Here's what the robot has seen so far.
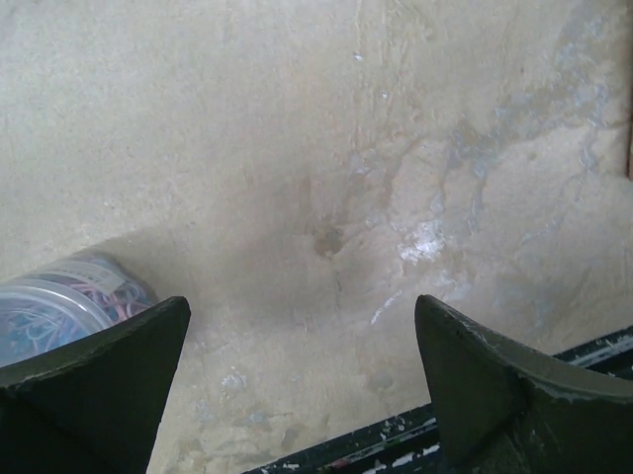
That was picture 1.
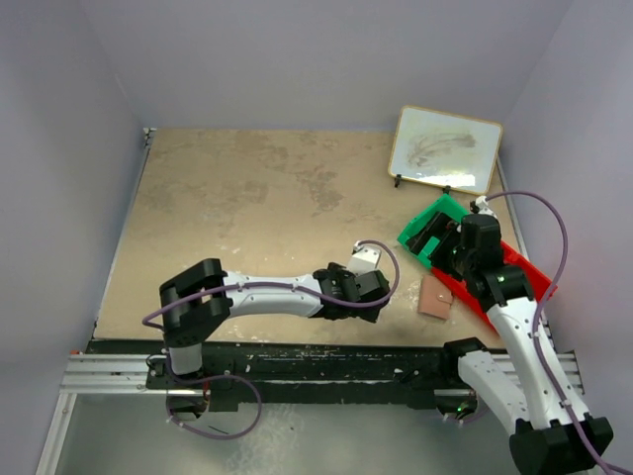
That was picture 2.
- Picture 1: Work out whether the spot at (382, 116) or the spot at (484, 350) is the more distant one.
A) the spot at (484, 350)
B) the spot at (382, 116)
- B
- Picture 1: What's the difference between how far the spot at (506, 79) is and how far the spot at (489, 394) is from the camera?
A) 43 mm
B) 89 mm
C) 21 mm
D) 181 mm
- B
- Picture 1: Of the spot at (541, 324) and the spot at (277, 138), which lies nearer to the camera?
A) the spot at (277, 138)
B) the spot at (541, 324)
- A
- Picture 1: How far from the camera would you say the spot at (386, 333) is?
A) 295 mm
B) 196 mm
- B
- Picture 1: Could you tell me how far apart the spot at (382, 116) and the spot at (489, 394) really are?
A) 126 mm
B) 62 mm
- A
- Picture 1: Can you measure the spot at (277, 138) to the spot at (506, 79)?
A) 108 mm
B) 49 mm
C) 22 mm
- A
